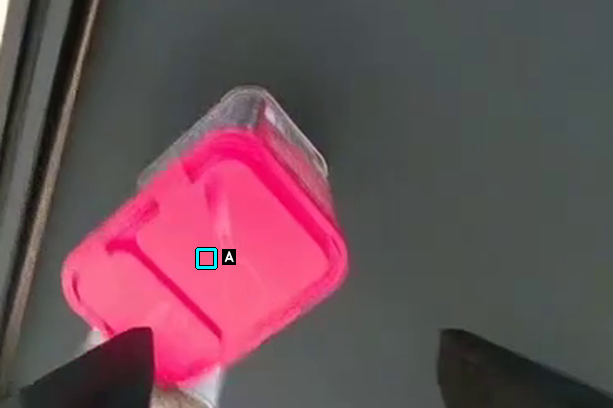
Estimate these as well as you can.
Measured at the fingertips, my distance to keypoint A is 0.035m.
